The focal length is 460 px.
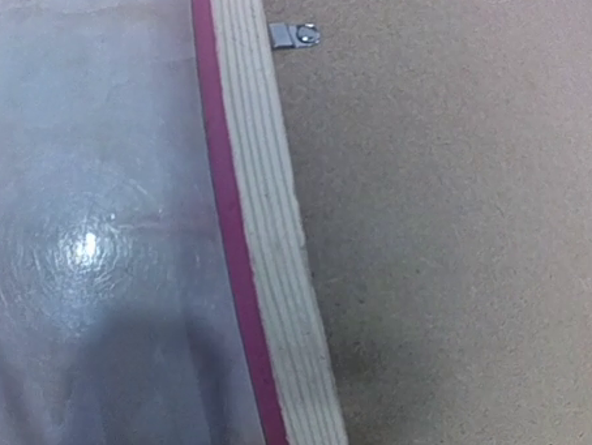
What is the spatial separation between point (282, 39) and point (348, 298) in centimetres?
8.0

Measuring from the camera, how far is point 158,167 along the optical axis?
0.372ft

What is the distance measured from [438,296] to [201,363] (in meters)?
0.07

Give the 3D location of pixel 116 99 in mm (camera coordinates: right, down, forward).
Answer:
(-47, -32, 113)

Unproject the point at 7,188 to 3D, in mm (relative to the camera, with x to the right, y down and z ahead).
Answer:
(-71, -9, 98)

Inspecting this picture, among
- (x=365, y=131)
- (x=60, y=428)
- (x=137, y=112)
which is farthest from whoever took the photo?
(x=365, y=131)

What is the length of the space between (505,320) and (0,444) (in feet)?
0.50

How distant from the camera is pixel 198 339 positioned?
10.8 centimetres

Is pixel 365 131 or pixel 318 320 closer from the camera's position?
pixel 318 320

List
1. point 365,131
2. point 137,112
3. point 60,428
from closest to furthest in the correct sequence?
point 60,428 < point 137,112 < point 365,131

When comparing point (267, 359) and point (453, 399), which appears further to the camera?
point (453, 399)

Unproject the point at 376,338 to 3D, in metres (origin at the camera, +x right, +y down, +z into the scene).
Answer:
(0.022, 0.032, 0.122)

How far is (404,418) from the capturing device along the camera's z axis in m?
0.12

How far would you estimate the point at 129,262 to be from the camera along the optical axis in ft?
0.35

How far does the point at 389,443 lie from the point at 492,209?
8.6 centimetres

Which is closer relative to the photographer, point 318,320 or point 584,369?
point 318,320

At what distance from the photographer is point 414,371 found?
0.409 feet

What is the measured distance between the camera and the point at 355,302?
0.12 meters

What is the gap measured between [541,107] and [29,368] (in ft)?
0.67

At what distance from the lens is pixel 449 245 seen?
0.14m

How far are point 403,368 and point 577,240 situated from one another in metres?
0.10

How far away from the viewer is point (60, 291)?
98mm

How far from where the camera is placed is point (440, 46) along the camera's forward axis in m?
0.16
